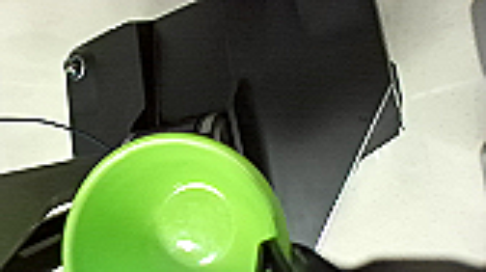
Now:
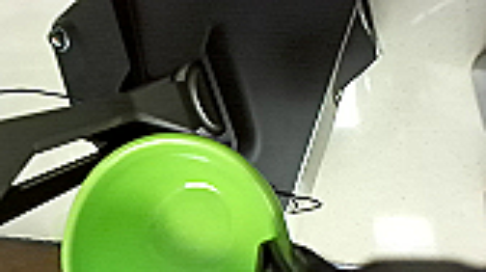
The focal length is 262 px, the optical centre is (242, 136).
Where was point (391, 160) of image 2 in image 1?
[397, 235]
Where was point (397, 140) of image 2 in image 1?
[404, 214]
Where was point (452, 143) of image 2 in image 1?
[460, 224]
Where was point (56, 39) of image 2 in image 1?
[72, 67]
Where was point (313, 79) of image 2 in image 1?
[341, 148]
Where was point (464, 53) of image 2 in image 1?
[473, 137]
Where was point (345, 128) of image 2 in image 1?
[351, 195]
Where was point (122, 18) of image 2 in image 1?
[146, 58]
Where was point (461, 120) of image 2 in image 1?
[469, 202]
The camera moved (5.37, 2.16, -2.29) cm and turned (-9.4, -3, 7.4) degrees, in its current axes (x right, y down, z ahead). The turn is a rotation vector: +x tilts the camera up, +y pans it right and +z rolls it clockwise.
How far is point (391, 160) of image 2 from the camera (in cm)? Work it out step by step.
Match in image 1: (397, 235)
Lens distortion: small
Without the rotation = (397, 235) rotated by (9.4, 3, -7.4) degrees = (418, 170)
Shift in x = 418 - 391 = 27 px
Pixels from centre = 418 - 242 = 176 px
Depth = (focal length × move right - pixels from centre × move ahead) / shift = (262 × 5.37 - 176 × (-2.29)) / 27 = (1406.94 - (-403.04)) / 27 = 1809.98 / 27 = 67.0 cm
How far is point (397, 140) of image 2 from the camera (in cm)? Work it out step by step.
Match in image 1: (404, 214)
Lens distortion: small
Without the rotation = (404, 214) rotated by (9.4, 3, -7.4) degrees = (425, 149)
Shift in x = 425 - 397 = 28 px
Pixels from centre = 425 - 242 = 183 px
Depth = (focal length × move right - pixels from centre × move ahead) / shift = (262 × 5.37 - 183 × (-2.29)) / 28 = (1406.94 - (-419.07)) / 28 = 1826.01 / 28 = 65.2 cm
